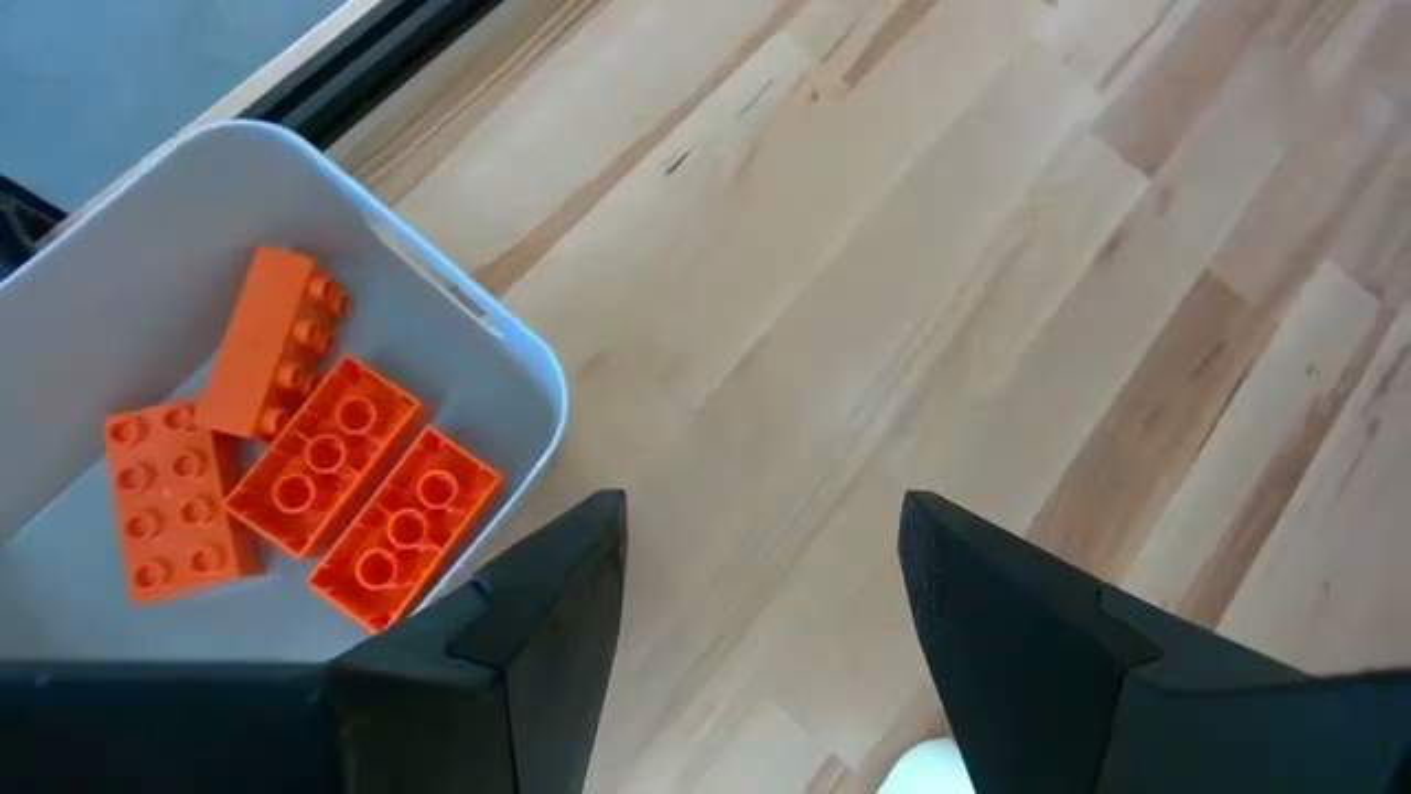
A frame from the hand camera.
> From where this photo was taken, how far away is the orange block @ (292, 307)? A rough figure will do.
Approximately 10 in.
